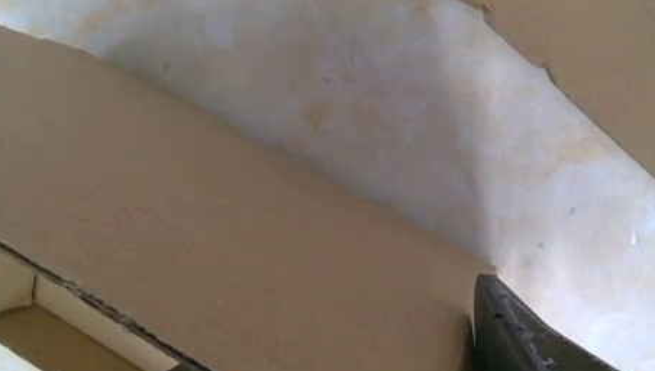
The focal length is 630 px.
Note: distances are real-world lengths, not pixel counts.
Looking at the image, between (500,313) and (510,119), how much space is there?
0.14 m

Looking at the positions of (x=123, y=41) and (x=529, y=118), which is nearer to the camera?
(x=529, y=118)

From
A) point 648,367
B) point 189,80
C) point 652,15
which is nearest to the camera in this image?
point 652,15

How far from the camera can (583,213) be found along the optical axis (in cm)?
23.1

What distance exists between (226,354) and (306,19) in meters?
0.19

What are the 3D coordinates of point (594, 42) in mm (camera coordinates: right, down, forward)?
(97, -52, 218)

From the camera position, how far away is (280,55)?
0.27m

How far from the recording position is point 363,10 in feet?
0.82

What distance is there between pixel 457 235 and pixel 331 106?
7.4 cm

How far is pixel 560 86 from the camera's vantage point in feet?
0.73

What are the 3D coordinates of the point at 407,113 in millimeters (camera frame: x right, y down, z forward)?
(33, -29, 250)

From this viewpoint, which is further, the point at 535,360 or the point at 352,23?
the point at 352,23

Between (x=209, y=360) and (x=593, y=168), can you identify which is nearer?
(x=209, y=360)

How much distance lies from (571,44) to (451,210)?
0.08 m

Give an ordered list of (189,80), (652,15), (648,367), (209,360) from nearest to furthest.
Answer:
(209,360), (652,15), (648,367), (189,80)

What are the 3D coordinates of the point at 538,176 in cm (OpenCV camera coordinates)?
(8.2, -0.4, 23.5)

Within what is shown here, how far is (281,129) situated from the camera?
0.27 m

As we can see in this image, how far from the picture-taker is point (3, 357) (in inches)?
13.67

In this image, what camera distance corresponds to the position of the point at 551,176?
233mm

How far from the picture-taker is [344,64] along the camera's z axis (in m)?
0.26

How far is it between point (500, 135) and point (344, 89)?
0.217 ft

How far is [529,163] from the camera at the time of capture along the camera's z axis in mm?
235

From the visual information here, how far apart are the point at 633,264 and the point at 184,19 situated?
8.27 inches
